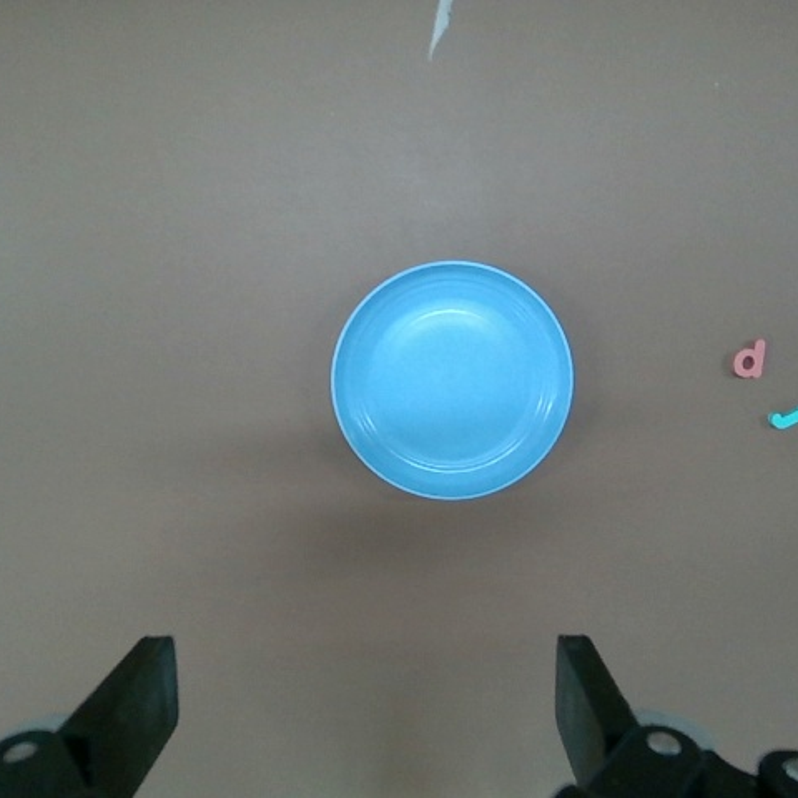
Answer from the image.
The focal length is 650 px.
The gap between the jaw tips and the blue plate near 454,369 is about 39.4 cm.
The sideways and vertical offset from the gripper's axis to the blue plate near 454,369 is 4.8 cm right and 5.9 cm up.
